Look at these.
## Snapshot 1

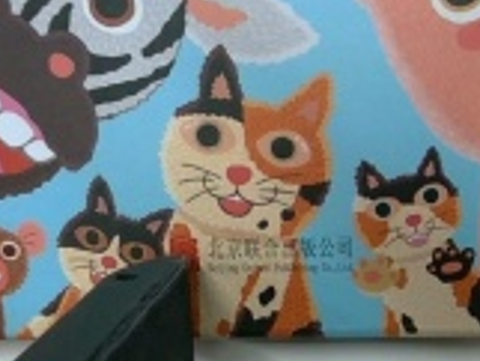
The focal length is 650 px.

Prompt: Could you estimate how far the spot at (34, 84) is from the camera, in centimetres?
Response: 9

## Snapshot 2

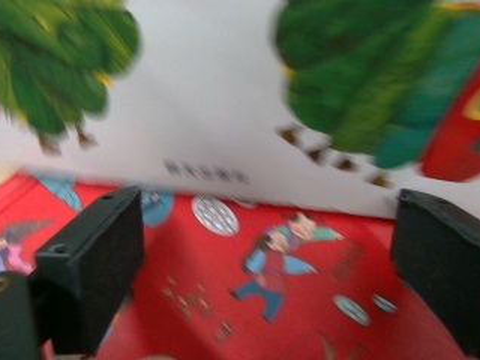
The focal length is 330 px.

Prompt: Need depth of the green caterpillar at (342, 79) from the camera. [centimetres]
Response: 7

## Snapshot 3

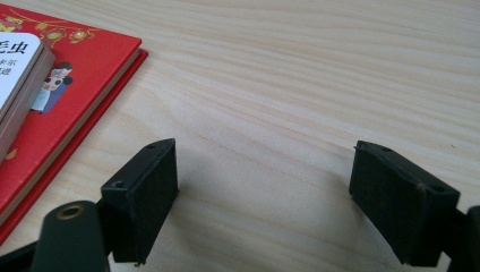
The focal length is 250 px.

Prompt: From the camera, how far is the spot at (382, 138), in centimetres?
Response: 12

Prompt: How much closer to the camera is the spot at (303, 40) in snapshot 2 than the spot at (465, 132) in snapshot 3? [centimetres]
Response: 5

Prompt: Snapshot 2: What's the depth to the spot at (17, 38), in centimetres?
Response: 8

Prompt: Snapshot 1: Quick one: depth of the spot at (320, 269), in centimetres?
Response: 9

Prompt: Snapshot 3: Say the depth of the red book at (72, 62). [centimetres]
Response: 12

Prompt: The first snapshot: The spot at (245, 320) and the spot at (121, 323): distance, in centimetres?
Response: 2

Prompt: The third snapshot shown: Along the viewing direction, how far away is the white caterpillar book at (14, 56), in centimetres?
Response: 11

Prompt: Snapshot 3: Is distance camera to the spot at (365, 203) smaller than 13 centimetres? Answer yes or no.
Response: yes

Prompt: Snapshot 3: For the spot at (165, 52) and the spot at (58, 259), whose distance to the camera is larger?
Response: spot at (165, 52)

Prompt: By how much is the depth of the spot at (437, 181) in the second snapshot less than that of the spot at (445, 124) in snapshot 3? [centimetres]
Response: 4

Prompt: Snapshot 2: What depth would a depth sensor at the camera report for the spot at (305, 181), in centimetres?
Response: 10

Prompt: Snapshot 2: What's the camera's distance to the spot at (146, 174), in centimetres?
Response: 9

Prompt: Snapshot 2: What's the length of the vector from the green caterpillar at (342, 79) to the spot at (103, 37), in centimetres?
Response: 6

